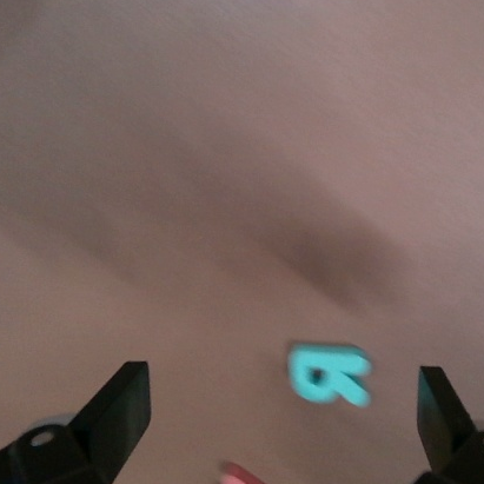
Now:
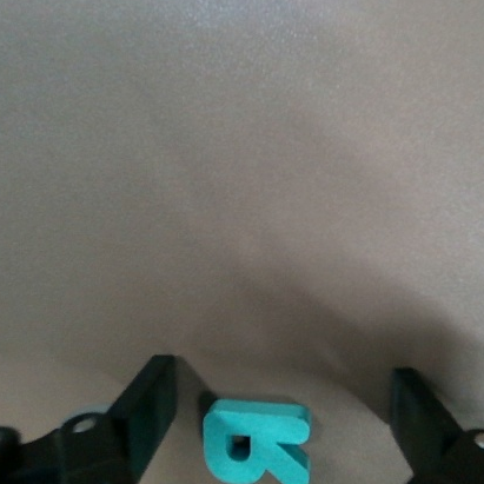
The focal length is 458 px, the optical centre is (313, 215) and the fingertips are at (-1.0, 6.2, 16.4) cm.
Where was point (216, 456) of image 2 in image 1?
[298, 381]
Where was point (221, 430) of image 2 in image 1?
[302, 364]
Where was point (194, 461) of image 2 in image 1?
[281, 386]
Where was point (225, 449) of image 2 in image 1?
[305, 377]
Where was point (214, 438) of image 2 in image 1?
[297, 370]
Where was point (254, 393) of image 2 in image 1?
[325, 340]
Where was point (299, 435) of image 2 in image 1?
[360, 368]
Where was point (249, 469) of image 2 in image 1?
[323, 390]
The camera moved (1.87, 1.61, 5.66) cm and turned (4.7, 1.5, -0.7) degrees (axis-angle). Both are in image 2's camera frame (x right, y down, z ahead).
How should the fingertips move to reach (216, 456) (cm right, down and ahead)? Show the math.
Match in image 1: (298, 381)
Lens distortion: small
Corrected for the turn = (298, 381) rotated by (-4.7, -1.5, 0.7) degrees = (283, 425)
Disparity in x = 283 - 216 = 67 px
Pixels from centre = 283 - 313 = -30 px
Depth = (focal length × move right - pixels from centre × move ahead) / disparity = (458 × 1.87 - (-30) × 5.66) / 67 = (856.46 - (-169.8)) / 67 = 1026.26 / 67 = 15.3 cm
Right of the camera = (x - centre x) × depth / focal length = (216 - 313) × 15.3 / 458 = -3.2 cm
Down from the camera = (y - centre y) × depth / focal length = (456 - 215) × 15.3 / 458 = 8.1 cm
From the fingertips = (right, down, depth) - fingertips = (-3.2, 8.1, 15.3) - (-1.0, 6.2, 16.4) = (-2.2, 1.9, -1.1) cm
Between the fingers? no
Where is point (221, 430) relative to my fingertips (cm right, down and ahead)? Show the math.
Match in image 1: (302, 364)
Lens distortion: small
Corrected for the turn = (302, 364) rotated by (-4.7, -1.5, 0.7) degrees = (287, 407)
Disparity in x = 287 - 221 = 66 px
Pixels from centre = 287 - 313 = -26 px
Depth = (focal length × move right - pixels from centre × move ahead) / disparity = (458 × 1.87 - (-26) × 5.66) / 66 = (856.46 - (-147.16)) / 66 = 1003.62 / 66 = 15.2 cm
Right of the camera = (x - centre x) × depth / focal length = (221 - 313) × 15.2 / 458 = -3.1 cm
Down from the camera = (y - centre y) × depth / focal length = (430 - 215) × 15.2 / 458 = 7.1 cm
From the fingertips = (right, down, depth) - fingertips = (-3.1, 7.1, 15.2) - (-1.0, 6.2, 16.4) = (-2.1, 0.9, -1.2) cm
Between the fingers? maybe
